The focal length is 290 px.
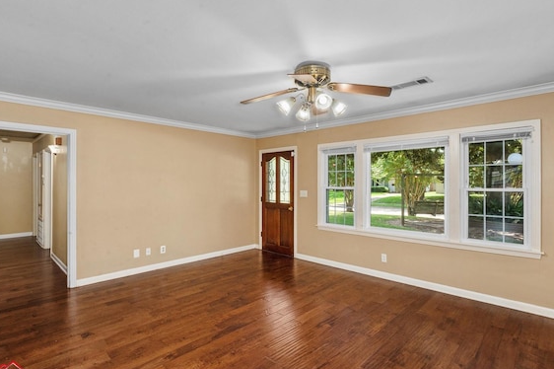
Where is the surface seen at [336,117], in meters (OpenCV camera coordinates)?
(0.99, -1.09, 4.68)

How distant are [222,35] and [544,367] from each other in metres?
3.61

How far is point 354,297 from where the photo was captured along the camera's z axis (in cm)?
362

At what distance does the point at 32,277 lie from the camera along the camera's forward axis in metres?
4.40

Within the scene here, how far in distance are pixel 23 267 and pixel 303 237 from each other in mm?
4781

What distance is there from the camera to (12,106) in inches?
142

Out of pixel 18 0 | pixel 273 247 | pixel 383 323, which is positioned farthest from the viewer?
pixel 273 247

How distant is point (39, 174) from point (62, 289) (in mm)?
4275

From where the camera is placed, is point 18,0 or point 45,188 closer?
point 18,0

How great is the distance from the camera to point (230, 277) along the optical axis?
173 inches

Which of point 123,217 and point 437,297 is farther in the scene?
point 123,217

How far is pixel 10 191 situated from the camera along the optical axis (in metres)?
7.27

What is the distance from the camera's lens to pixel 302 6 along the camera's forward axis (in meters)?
1.76

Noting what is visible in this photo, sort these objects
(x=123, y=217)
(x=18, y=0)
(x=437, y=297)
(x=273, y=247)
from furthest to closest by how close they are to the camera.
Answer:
(x=273, y=247)
(x=123, y=217)
(x=437, y=297)
(x=18, y=0)

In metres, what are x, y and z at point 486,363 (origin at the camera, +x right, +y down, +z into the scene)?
(1.72, 1.47, 2.27)

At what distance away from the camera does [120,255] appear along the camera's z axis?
446 cm

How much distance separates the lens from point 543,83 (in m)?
2.97

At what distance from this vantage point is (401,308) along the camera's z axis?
329 cm

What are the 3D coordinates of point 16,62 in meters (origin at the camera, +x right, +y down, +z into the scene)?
(-2.32, -1.08, 2.63)

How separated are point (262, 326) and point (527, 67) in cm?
358

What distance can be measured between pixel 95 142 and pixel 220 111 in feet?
6.08

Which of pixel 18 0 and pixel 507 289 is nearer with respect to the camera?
pixel 18 0

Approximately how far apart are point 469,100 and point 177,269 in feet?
16.2
